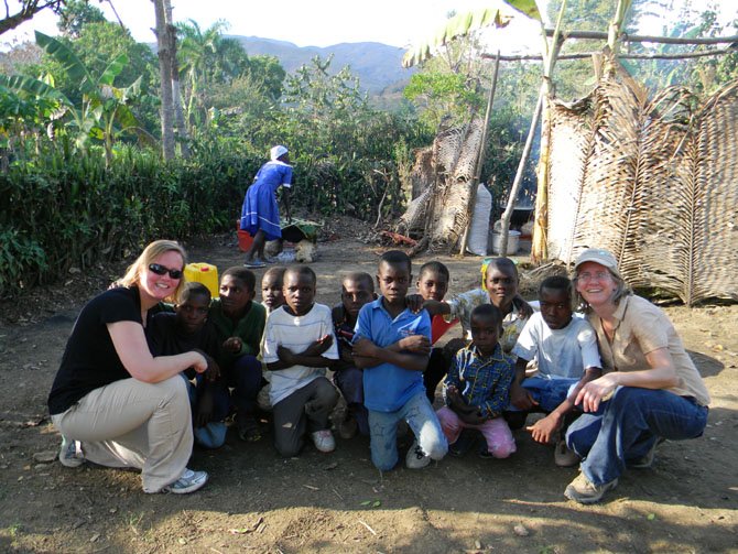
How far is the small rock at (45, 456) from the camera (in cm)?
317.4
